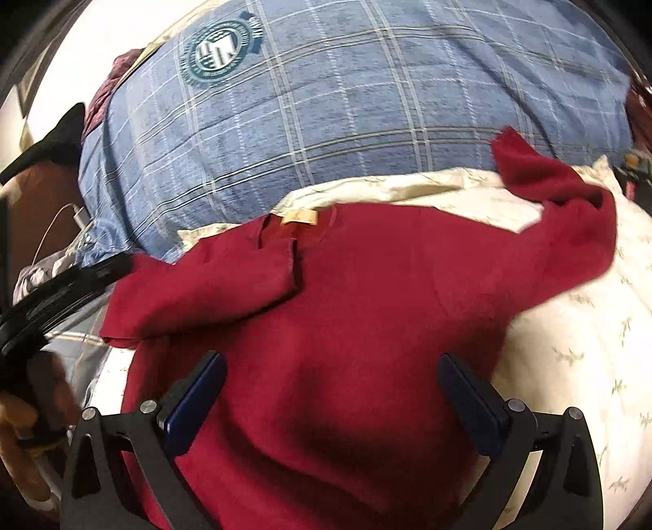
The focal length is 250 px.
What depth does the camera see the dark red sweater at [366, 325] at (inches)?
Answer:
6.6
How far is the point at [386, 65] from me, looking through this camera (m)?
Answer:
0.225
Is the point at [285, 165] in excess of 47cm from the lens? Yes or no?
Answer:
no
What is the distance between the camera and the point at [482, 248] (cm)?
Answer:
17.5
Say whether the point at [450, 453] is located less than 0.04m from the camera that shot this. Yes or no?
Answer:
no
